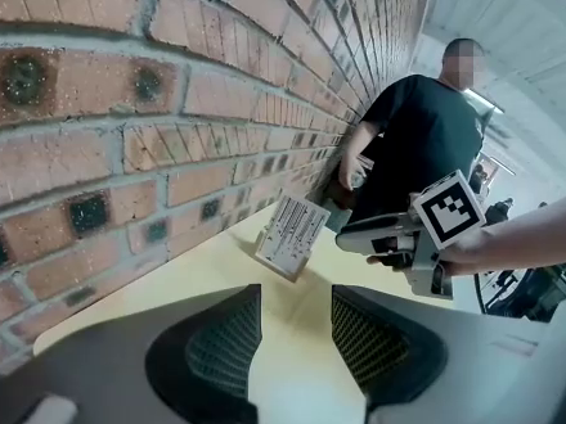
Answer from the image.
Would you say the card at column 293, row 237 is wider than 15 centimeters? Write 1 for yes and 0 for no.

0

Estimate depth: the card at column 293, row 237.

I'd say 34.0 centimeters.

